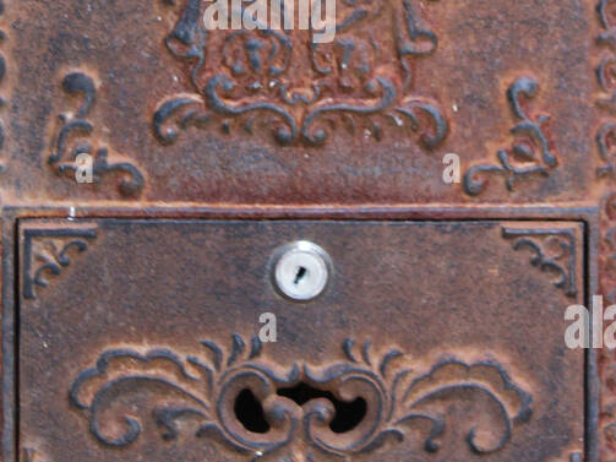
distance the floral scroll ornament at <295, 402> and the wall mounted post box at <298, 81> Approximately 4.5 inches.
